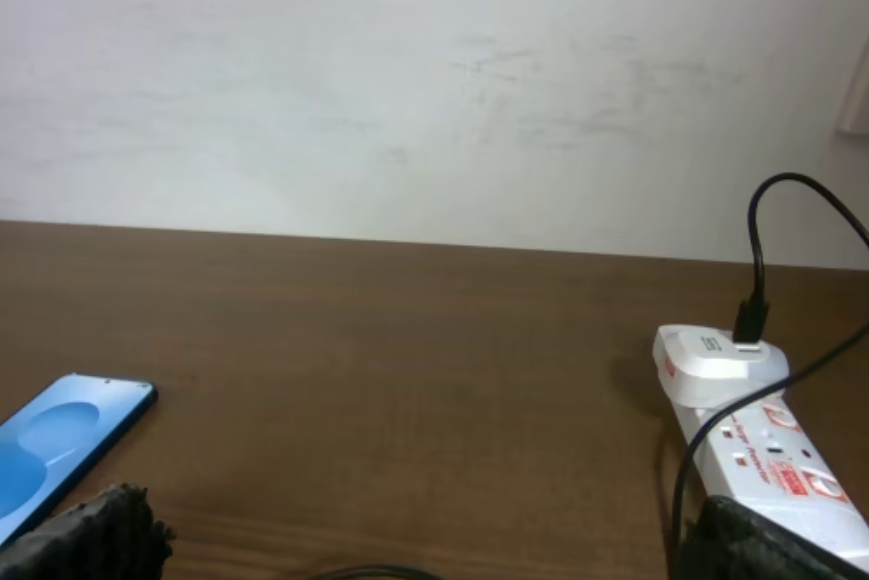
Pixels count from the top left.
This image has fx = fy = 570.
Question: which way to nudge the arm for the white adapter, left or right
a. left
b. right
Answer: b. right

